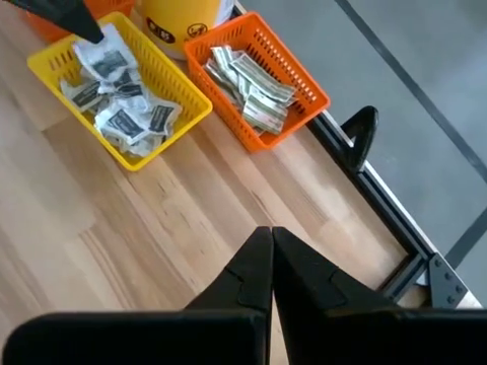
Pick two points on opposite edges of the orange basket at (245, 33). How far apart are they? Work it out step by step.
True size ≈ 11.6 cm
Opposite edges: (215, 109), (287, 50)
Apparent size = √((287 - 215)² + (109 - 50)²) = 93 px
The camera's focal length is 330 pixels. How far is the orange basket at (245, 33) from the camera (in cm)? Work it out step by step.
Distance from the camera = focal length · true size / apparent size = 330 · 11.6 / 93 = 41.2 cm
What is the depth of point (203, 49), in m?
0.388
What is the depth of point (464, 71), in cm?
189.4
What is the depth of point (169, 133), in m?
0.371
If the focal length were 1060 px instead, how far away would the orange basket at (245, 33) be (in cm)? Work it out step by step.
Distance from the camera = focal length · true size / apparent size = 1060 · 11.6 / 93 = 132.2 cm
